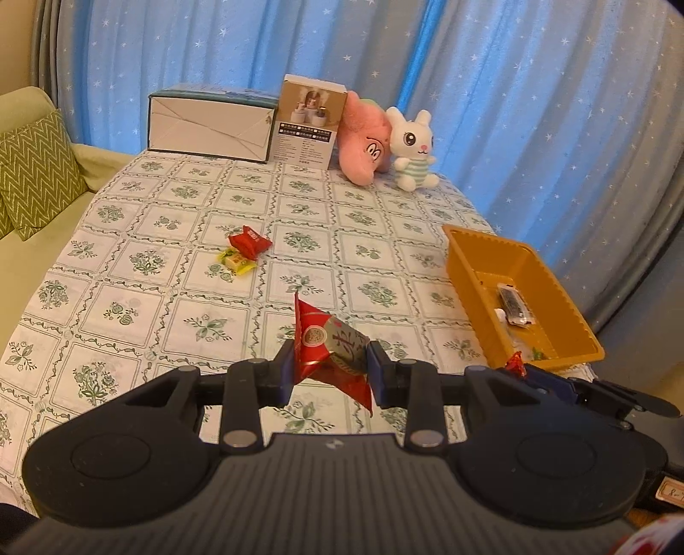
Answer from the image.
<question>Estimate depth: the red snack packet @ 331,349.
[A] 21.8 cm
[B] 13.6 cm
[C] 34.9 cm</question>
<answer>[B]</answer>
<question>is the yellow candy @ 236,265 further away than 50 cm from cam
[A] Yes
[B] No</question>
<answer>[B]</answer>
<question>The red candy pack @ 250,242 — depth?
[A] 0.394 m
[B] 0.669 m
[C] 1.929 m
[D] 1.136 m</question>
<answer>[A]</answer>
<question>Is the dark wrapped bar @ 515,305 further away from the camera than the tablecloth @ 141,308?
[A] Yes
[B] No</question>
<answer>[A]</answer>
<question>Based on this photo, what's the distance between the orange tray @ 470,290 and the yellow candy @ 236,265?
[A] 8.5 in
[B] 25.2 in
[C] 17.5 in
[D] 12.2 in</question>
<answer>[D]</answer>
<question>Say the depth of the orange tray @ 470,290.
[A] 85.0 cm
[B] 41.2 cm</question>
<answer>[B]</answer>
